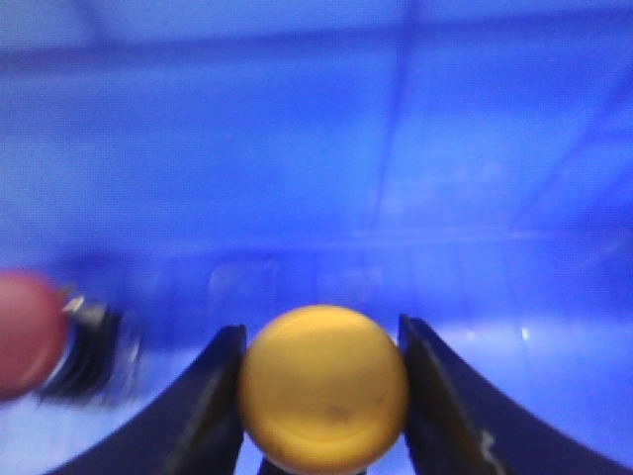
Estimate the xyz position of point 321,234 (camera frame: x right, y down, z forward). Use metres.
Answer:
(0.004, 0.004, 0.225)

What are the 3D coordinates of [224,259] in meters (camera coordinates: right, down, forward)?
(-0.043, 0.016, 0.234)

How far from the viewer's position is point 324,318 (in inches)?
4.62

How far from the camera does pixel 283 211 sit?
0.203 metres

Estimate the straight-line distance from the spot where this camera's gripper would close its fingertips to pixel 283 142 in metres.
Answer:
0.074

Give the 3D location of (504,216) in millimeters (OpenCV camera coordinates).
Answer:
(86, -5, 220)

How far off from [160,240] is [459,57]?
0.154m

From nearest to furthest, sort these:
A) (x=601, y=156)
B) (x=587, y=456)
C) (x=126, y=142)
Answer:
(x=587, y=456) < (x=126, y=142) < (x=601, y=156)

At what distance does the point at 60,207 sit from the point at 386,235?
13.9cm

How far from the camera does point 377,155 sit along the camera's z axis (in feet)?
0.556

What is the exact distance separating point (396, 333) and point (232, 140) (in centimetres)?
11.4

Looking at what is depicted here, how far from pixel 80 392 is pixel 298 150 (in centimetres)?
11.4

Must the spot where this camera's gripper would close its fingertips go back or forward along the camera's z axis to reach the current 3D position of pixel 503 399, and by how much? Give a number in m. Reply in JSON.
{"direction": "back", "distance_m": 0.036}

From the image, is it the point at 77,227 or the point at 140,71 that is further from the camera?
the point at 77,227

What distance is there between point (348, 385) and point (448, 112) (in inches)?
3.50

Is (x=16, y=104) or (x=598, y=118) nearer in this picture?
(x=16, y=104)

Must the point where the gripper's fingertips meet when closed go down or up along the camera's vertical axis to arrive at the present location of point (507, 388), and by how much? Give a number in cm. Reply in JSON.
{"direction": "down", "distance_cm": 3.6}

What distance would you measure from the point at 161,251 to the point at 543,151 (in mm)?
171

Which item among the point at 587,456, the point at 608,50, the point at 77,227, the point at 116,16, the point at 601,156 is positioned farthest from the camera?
the point at 77,227

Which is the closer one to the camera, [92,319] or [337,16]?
[337,16]

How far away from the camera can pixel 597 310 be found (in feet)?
0.718

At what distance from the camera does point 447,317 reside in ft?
0.720

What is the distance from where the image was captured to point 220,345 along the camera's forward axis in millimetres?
101

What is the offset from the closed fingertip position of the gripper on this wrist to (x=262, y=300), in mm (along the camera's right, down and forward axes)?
(-27, 3, 110)

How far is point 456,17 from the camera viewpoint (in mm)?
119

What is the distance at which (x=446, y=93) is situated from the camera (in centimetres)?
14.3

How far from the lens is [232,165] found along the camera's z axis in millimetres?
170
